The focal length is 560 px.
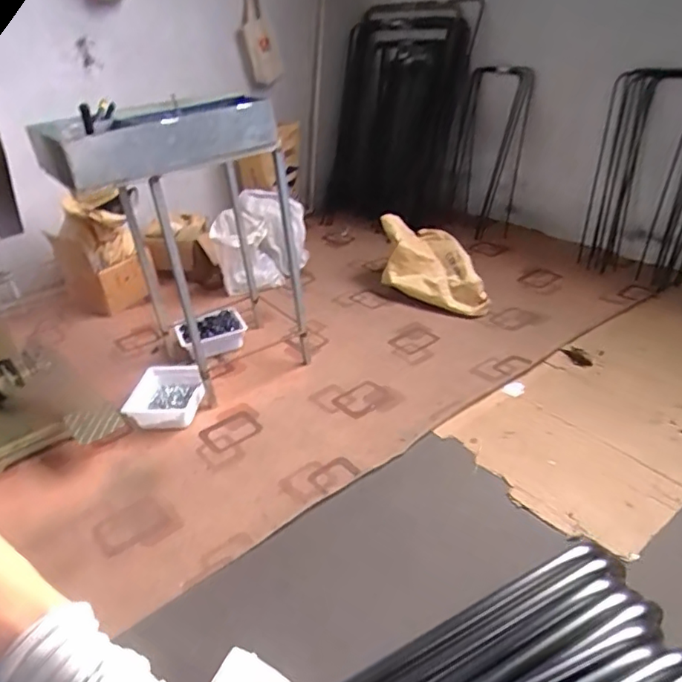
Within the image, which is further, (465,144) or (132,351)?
(465,144)

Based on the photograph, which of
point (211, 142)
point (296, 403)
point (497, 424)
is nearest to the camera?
point (211, 142)

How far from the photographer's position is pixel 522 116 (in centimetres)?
233.0

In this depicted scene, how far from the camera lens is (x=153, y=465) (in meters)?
1.664

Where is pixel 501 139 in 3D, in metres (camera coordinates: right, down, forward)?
(0.734, -0.920, 2.542)

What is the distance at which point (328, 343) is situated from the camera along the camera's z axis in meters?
2.177

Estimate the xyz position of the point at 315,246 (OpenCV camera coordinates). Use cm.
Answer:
(-13.5, -49.8, 293.0)

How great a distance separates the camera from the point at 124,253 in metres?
2.486

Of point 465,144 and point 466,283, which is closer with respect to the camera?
point 466,283

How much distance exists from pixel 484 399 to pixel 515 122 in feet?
4.452

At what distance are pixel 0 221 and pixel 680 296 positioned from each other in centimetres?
239.7

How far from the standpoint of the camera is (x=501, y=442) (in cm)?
163.7

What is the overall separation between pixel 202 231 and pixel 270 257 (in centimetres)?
37.0

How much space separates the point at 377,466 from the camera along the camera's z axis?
1599mm

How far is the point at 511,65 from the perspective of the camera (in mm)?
2214

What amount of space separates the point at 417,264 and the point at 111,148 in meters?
1.313

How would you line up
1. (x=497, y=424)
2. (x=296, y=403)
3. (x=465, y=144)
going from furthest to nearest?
(x=465, y=144) → (x=296, y=403) → (x=497, y=424)

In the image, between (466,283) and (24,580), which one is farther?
(466,283)

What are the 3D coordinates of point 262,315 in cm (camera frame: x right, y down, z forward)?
(-32.5, -10.6, 230.8)

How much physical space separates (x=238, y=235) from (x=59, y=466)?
1.083 metres

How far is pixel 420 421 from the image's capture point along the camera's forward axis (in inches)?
64.53

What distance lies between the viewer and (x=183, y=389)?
1915 mm

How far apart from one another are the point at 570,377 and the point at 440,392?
0.427m
